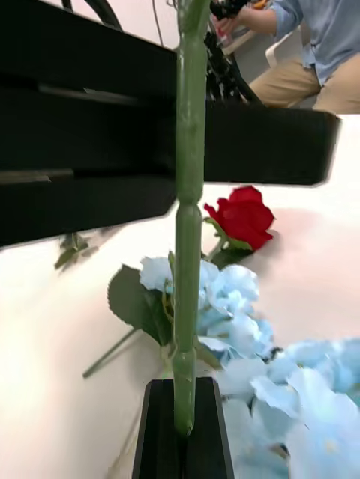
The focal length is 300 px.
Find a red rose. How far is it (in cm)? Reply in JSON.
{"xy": [245, 213], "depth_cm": 34.6}
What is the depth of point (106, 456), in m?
0.282
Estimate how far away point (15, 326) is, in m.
0.538
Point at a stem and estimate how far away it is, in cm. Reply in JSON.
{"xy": [91, 370], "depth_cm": 37.0}
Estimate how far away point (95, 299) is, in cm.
47.5
